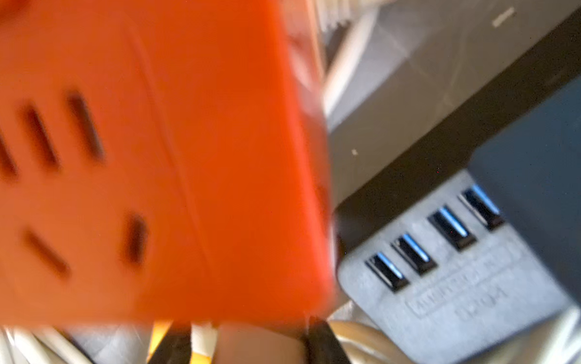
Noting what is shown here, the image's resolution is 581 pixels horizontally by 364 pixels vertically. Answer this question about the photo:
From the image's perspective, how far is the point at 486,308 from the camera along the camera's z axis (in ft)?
0.353

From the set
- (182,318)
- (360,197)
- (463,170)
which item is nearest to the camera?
(182,318)

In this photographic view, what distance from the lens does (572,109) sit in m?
0.081

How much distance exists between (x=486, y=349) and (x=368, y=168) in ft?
0.203

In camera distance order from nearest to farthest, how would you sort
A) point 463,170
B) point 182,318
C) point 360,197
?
point 182,318 → point 463,170 → point 360,197

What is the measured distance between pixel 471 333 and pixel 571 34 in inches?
3.30

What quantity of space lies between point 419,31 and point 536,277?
74 millimetres

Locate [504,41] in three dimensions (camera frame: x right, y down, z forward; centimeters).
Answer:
(6.5, -4.2, 11.1)

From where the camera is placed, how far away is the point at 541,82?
9.7 centimetres

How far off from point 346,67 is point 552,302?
0.083m

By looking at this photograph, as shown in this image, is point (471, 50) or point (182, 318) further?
point (471, 50)

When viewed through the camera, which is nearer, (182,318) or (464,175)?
(182,318)

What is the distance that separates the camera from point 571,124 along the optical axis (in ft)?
0.265

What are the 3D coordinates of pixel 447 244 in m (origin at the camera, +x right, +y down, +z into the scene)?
(0.042, 0.015, 0.102)

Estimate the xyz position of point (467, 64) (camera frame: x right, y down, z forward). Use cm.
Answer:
(5.6, -3.6, 11.4)

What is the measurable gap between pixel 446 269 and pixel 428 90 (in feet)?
0.177

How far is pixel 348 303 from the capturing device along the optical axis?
15.1cm

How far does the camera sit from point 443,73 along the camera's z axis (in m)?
0.116

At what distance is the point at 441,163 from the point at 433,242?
2.1 centimetres

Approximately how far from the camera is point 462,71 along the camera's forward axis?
0.377 feet

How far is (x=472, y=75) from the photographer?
0.115 metres

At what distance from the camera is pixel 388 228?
10.2 cm

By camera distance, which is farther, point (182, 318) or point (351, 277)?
point (351, 277)
